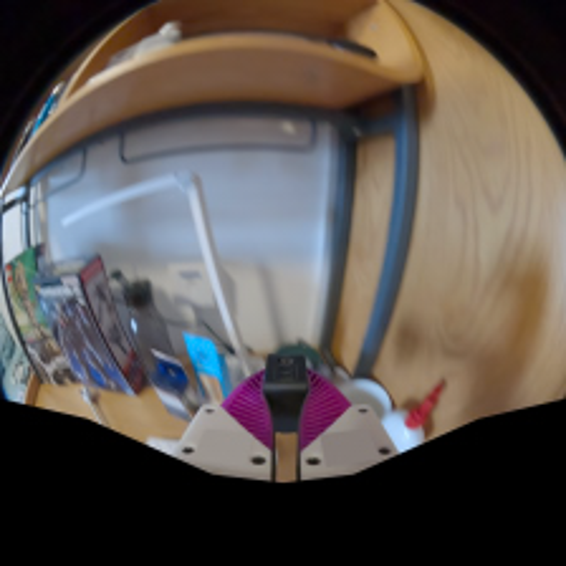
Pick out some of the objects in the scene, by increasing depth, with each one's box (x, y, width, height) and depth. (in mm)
1. white bottle with red nozzle: [382, 379, 63, 73]; 197 mm
2. white desk lamp: [61, 172, 189, 252]; 253 mm
3. dark bottle: [111, 270, 63, 106]; 308 mm
4. book: [61, 255, 86, 137]; 324 mm
5. white bowl: [336, 376, 56, 43]; 339 mm

